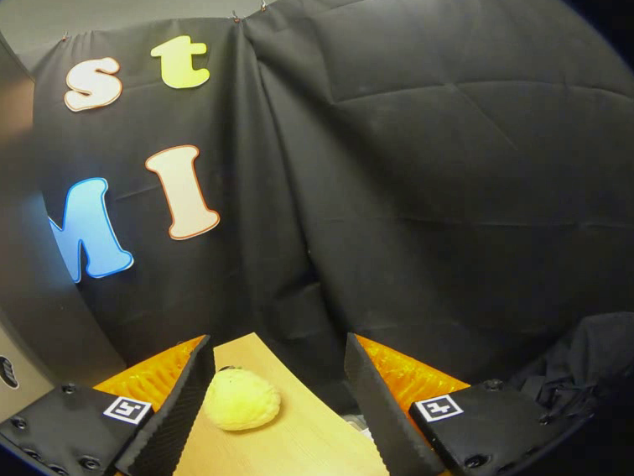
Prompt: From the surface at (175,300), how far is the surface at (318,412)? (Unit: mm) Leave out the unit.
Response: 542

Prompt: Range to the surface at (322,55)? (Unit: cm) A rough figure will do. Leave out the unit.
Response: 62

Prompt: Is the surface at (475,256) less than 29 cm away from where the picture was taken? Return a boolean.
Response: false

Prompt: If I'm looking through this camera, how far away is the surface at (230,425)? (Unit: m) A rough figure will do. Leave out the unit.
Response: 0.38

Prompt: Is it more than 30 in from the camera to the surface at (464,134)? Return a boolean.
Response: false

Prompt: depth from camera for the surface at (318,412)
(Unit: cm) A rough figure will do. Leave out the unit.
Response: 46

